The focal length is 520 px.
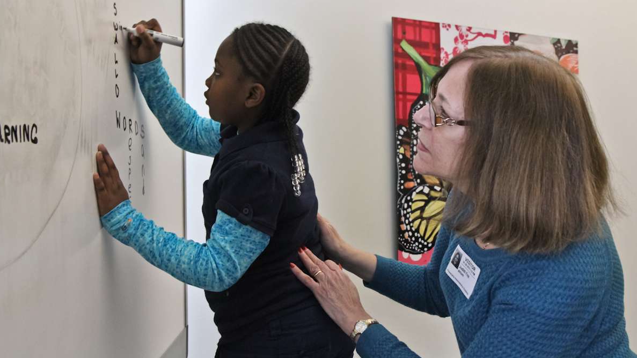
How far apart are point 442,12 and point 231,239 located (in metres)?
1.56

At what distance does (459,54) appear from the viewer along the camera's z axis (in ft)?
3.20

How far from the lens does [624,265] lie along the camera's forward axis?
238cm

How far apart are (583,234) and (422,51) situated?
1.30 metres

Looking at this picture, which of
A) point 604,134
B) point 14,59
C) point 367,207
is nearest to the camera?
point 14,59

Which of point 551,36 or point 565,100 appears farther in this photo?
point 551,36

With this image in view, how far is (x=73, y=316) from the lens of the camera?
678mm

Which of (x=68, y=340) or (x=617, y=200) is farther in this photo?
(x=617, y=200)

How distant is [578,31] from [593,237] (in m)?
1.75

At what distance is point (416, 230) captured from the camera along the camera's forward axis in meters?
1.99

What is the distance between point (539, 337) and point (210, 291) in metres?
0.60

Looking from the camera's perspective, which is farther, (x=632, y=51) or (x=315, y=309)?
(x=632, y=51)

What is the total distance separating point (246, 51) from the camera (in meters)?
0.95

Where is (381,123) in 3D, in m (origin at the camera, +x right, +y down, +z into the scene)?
(0.24, -0.21, 1.96)

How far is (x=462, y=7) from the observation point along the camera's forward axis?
6.82ft

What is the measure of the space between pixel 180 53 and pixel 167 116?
338 millimetres

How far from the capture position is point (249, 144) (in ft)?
3.07

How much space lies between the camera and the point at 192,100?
1.70 meters

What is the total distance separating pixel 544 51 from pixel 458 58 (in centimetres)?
147

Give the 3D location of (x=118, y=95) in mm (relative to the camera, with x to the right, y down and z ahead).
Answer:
(-334, -140, 866)

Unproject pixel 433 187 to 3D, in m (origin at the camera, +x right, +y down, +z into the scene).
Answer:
(0.45, 0.03, 2.02)

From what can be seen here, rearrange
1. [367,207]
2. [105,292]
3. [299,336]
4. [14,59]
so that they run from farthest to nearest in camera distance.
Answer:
[367,207] → [299,336] → [105,292] → [14,59]

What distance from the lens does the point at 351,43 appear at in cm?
191
